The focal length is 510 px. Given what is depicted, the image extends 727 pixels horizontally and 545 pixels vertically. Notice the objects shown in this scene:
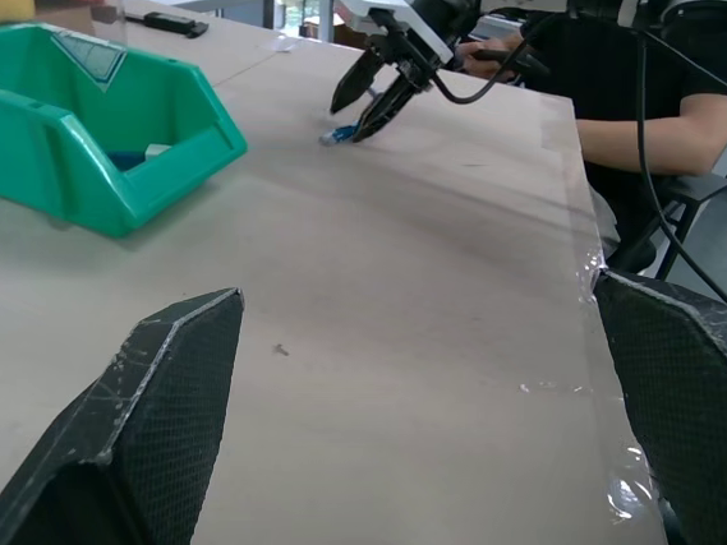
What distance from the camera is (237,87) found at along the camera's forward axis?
549 millimetres

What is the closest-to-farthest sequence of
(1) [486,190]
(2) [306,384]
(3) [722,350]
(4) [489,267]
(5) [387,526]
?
1. (3) [722,350]
2. (5) [387,526]
3. (2) [306,384]
4. (4) [489,267]
5. (1) [486,190]

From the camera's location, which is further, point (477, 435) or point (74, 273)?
point (74, 273)

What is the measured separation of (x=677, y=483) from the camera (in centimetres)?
7.2

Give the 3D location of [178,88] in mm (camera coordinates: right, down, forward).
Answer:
(-127, -127, 348)

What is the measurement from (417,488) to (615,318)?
13.4 centimetres

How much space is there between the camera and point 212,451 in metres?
0.084

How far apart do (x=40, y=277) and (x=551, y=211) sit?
1.174 ft

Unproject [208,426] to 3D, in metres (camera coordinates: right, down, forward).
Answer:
(-0.025, 0.025, 0.082)

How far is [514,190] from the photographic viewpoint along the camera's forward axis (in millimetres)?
428

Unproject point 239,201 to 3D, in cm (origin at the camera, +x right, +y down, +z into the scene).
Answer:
(-8.7, -5.0, 35.7)

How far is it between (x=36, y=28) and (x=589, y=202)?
44.7 centimetres

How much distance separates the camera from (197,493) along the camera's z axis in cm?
7.7

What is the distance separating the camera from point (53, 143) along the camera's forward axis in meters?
0.272

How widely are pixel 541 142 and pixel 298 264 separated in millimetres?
354

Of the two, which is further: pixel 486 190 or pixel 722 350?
pixel 486 190

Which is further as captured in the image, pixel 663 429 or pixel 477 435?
pixel 477 435

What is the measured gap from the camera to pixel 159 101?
357 mm

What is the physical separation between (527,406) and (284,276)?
14.9cm

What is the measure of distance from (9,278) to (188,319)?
244 mm

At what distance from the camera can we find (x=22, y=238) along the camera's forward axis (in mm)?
292

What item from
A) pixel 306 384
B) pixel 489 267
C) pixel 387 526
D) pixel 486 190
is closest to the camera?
pixel 387 526

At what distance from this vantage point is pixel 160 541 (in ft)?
0.213
